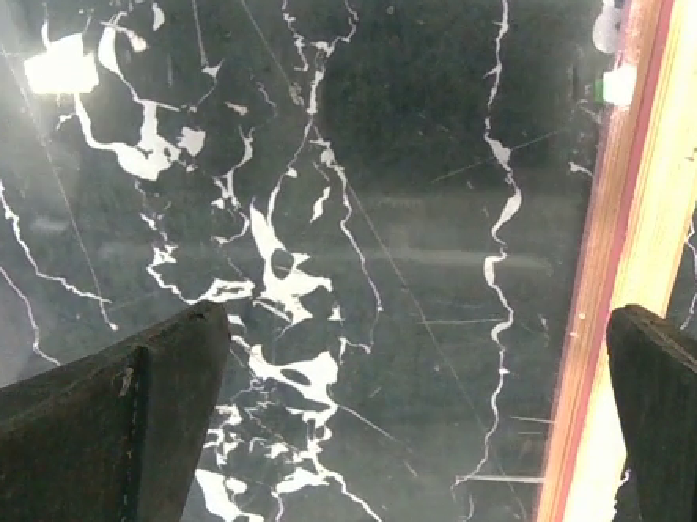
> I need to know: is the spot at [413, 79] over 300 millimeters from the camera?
No
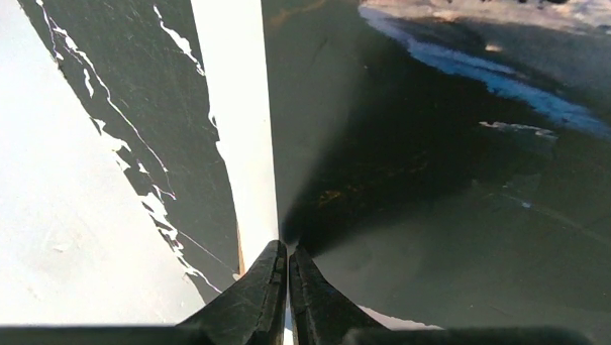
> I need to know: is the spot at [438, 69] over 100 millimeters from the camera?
No
